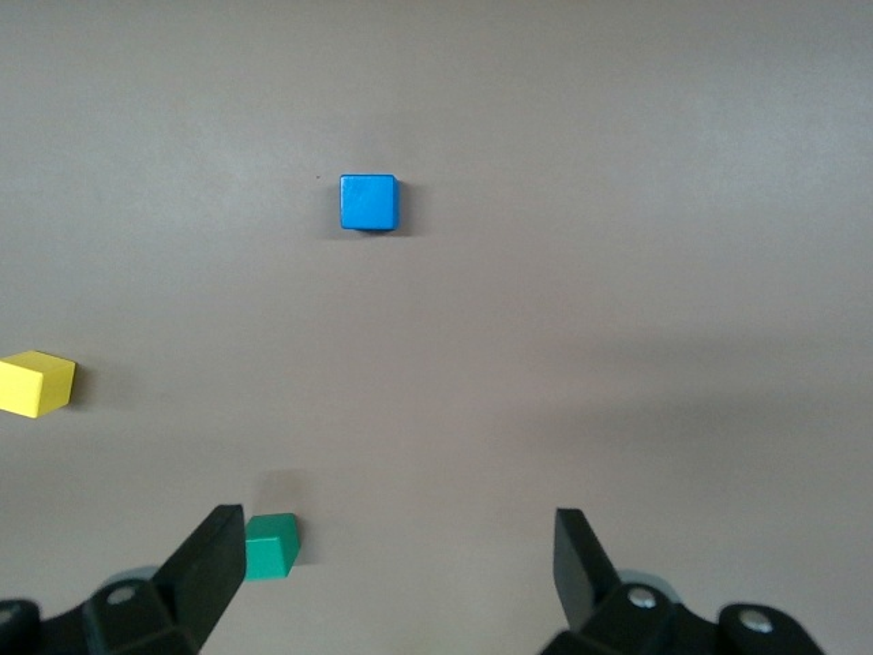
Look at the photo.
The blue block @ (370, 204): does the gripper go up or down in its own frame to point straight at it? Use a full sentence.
In gripper coordinates, the vertical direction toward the blue block @ (370, 204) is up.
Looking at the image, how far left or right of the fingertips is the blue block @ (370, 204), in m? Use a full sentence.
The side offset from the fingertips to the blue block @ (370, 204) works out to 0.050 metres left.
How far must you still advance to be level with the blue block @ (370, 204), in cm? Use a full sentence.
In the gripper's forward direction, the gap from the tips to the blue block @ (370, 204) measures 33.7 centimetres.
